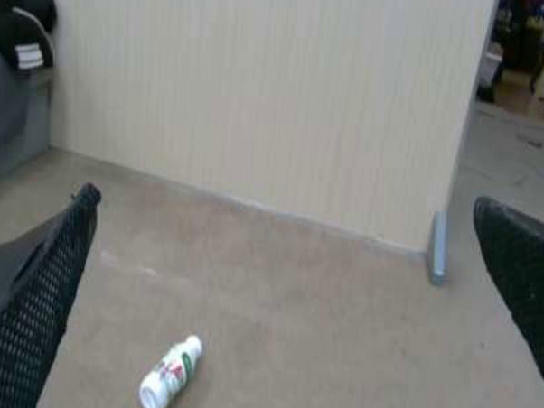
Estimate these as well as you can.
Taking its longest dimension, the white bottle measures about 13.7 cm.
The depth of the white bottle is 70.8 cm.
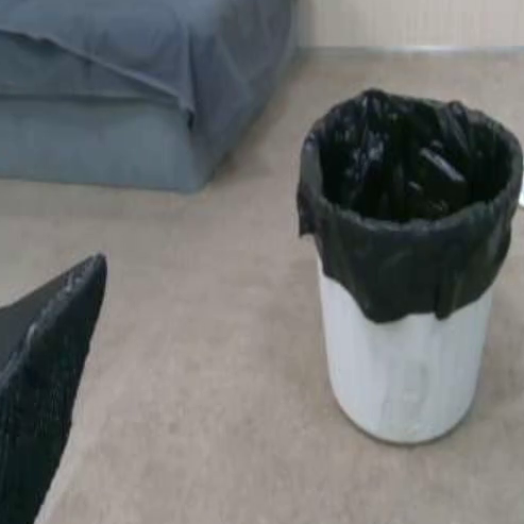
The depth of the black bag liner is 70.7 cm.
